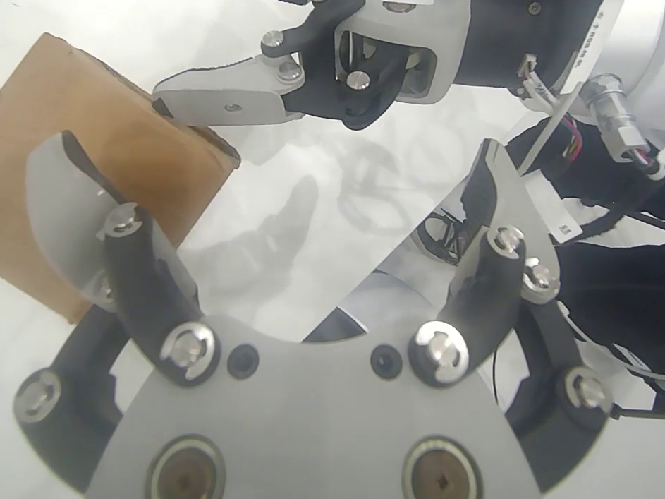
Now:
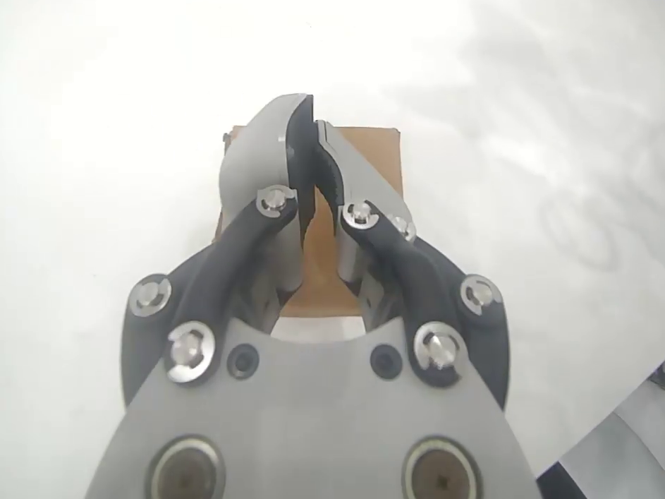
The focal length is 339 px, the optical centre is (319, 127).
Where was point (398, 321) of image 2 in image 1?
on the gripper
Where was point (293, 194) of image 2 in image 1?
moved
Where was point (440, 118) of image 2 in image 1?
[209, 23]
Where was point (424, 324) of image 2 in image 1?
on the gripper
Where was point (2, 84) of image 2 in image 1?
out of view
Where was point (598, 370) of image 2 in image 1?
[347, 249]
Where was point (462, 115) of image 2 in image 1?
[234, 20]
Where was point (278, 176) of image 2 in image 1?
moved
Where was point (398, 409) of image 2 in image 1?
on the gripper
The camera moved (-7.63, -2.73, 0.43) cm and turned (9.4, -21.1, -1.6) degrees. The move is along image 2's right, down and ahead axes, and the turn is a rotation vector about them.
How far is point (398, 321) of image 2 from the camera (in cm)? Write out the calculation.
Match in image 1: it moves with the camera, so can't triangulate
Depth ≈ 6.5 cm
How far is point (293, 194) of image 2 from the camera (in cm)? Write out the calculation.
Match in image 1: it moved, so can't triangulate
Depth ≈ 9.5 cm
